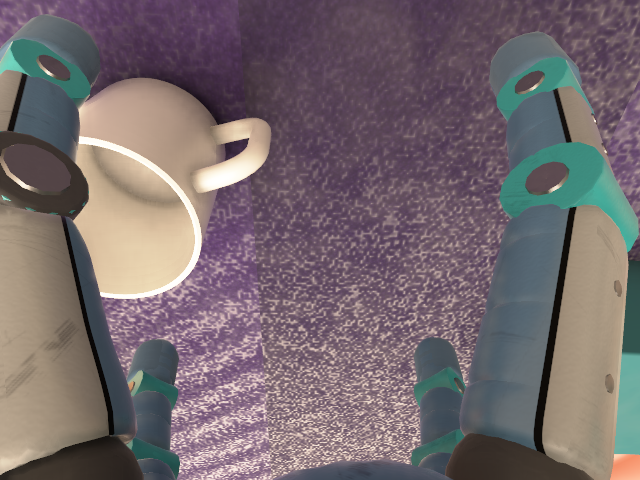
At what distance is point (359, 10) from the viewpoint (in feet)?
0.742

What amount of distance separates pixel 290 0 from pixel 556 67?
18.4 cm

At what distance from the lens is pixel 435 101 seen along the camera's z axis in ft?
0.844

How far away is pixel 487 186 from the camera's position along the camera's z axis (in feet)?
0.966

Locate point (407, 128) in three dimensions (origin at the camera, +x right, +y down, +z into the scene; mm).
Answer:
(56, -72, 267)

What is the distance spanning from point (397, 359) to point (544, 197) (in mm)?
371

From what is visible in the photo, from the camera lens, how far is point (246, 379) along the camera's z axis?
41.9 centimetres

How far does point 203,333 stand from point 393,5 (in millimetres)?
298

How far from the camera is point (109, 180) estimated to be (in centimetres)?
27.3

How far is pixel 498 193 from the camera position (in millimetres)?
298

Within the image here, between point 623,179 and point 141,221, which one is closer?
point 141,221

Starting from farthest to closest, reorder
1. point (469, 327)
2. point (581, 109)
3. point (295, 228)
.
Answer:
point (469, 327) → point (295, 228) → point (581, 109)

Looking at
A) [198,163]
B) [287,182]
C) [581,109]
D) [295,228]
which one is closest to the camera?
[581,109]

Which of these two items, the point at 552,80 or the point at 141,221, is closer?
the point at 552,80

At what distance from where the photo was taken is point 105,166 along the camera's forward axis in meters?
0.270

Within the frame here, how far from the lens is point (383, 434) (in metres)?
0.490

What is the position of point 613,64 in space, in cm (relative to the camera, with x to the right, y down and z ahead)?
(17.5, -10.5, 24.8)

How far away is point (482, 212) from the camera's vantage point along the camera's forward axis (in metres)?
0.307

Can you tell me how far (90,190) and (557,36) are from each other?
0.289m

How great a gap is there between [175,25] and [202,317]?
23.2 cm

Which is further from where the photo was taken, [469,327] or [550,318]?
[469,327]

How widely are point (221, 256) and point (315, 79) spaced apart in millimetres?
153

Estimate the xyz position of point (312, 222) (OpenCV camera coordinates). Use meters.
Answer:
(-0.006, -0.013, 0.308)
